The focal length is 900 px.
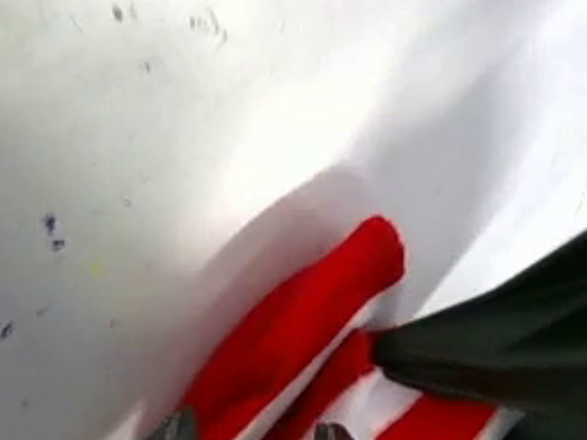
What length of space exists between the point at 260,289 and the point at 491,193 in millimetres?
111

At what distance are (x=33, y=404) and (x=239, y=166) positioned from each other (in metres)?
0.057

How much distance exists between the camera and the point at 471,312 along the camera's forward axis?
0.196 m

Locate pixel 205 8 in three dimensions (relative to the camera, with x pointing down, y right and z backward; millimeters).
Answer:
(-34, -14, -150)

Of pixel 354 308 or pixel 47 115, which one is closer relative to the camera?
pixel 47 115

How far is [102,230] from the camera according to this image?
5.57 inches

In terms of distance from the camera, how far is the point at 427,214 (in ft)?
0.774

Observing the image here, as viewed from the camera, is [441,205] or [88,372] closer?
[88,372]

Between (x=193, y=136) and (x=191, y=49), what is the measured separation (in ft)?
0.047

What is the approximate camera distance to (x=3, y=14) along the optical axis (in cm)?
11.9

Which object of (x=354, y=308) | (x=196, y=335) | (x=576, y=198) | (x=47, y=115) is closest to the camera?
(x=47, y=115)

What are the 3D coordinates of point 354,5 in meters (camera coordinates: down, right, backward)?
(-0.042, 0.012, -0.186)

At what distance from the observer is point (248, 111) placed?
0.542 ft

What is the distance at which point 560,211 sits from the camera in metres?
0.326

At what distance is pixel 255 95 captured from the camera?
166 mm

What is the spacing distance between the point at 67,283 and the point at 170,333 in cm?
2.8

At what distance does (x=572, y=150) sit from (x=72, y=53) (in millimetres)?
229

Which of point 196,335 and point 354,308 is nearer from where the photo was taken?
point 196,335

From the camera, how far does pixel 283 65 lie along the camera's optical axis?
0.171 meters

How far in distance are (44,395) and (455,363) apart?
8.3 centimetres

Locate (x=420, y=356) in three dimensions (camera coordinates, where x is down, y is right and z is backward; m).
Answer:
(0.029, 0.027, -0.187)

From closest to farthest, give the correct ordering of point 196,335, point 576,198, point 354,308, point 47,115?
point 47,115 < point 196,335 < point 354,308 < point 576,198

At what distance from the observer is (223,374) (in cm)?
16.6
